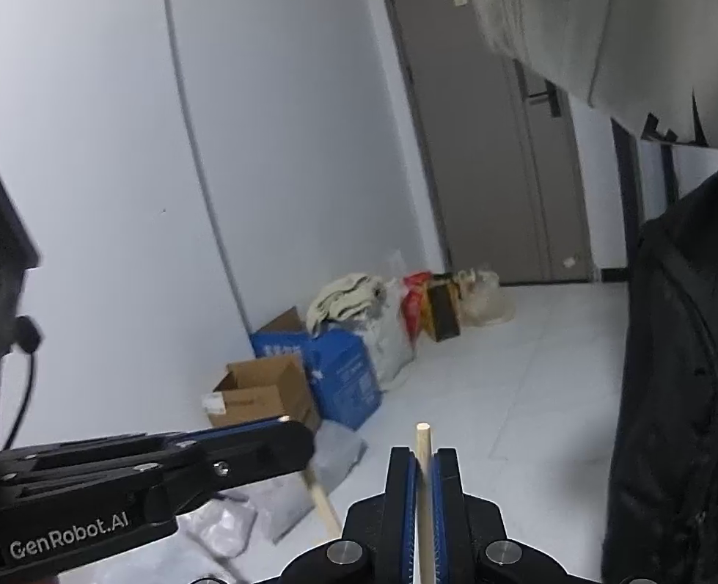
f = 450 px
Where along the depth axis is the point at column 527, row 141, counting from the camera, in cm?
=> 211.2 cm
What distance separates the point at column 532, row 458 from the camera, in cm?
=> 106.3 cm
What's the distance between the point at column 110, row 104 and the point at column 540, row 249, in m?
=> 2.086 m
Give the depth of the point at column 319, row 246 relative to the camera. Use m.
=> 1.793 m
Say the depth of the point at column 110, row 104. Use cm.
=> 104.0 cm
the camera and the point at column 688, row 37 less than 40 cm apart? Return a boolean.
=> True
